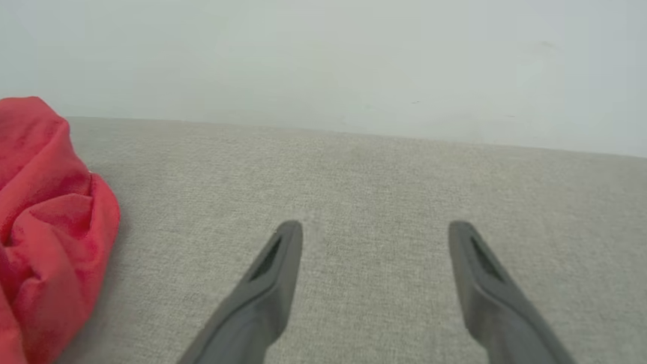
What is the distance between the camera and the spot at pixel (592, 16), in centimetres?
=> 42.2 centimeters
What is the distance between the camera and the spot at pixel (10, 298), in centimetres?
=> 14.5 centimeters
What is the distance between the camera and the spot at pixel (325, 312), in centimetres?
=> 17.7 centimeters
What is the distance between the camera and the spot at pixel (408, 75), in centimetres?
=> 51.2 centimeters
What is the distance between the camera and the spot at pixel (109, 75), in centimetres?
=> 62.7 centimeters
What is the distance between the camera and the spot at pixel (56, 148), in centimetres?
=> 24.1 centimeters
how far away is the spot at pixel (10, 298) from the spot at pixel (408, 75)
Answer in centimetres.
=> 47.8 centimeters
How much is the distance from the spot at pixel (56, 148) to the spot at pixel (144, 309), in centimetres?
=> 12.3 centimeters
